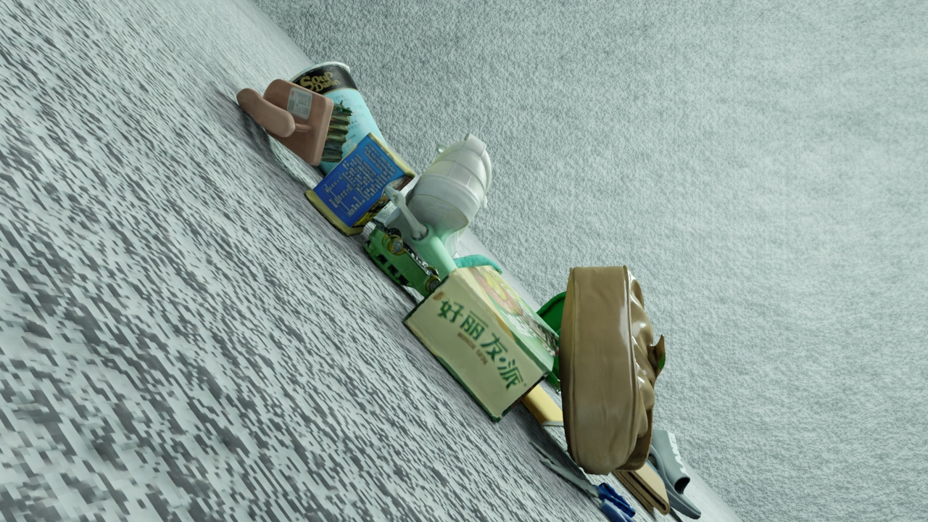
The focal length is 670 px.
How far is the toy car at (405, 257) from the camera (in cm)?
63.8
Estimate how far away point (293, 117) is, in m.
0.62
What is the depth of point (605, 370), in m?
0.61
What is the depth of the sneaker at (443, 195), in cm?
72.6
